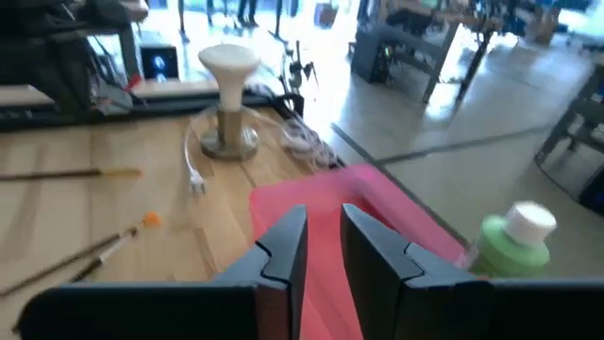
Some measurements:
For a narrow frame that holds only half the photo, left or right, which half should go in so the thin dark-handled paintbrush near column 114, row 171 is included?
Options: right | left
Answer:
left
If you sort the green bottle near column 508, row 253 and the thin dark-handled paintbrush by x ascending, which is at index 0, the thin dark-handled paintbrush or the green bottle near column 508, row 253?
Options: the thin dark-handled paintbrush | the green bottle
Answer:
the thin dark-handled paintbrush
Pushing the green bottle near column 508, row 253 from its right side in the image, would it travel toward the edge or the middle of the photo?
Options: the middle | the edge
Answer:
the middle
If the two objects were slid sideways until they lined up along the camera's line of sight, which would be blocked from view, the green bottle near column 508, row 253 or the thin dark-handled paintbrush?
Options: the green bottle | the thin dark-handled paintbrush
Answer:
the thin dark-handled paintbrush
